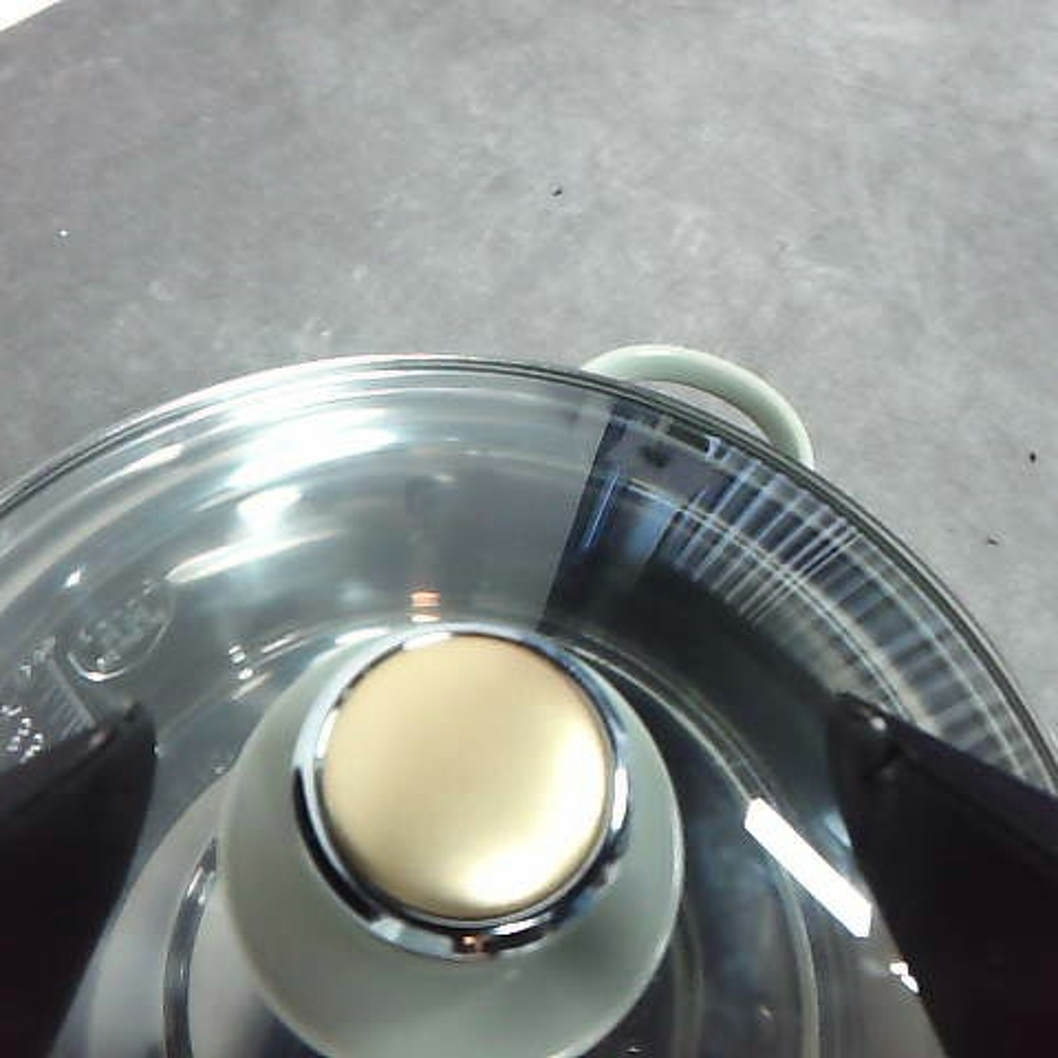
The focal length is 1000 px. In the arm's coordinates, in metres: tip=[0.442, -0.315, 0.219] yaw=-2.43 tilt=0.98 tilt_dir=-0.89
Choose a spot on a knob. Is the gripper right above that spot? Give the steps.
Knob: pixel (466, 776)
Where the gripper would land: (489, 749)
Error right in the picture ≈ -0.003 m
Error up in the picture ≈ -0.004 m
Picture right, in the arm's axes = (cos(yaw), sin(yaw)) = (cos(-2.43), sin(-2.43)) = (-0.757, -0.653)
Picture up, in the arm's axes = (-sin(yaw), cos(yaw)) = (0.653, -0.757)
Move = error right × picture right + error up × picture up = -0.003 × (-0.757, -0.653) + (-0.004) × (0.653, -0.757) = (0.000, 0.005) m
Goal = tip + move = (0.442, -0.315) + (0.000, 0.005) = (0.442, -0.310) m
Distance to move = √(0.000² + 0.005²) = 0.005 m
Lined up (within 0.02 m)? 0.005 < 0.02, so yes
